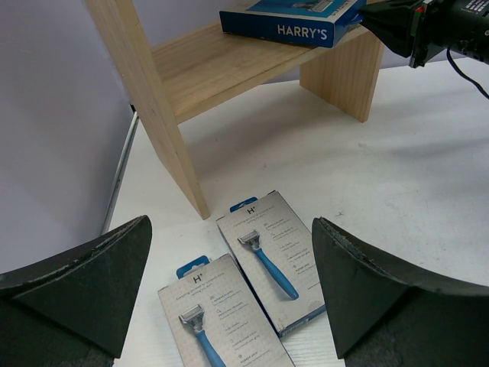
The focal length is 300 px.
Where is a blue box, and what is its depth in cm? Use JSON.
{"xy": [294, 19], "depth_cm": 40.5}
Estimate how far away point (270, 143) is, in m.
0.61
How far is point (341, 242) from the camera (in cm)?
10.7
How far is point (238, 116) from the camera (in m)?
0.69
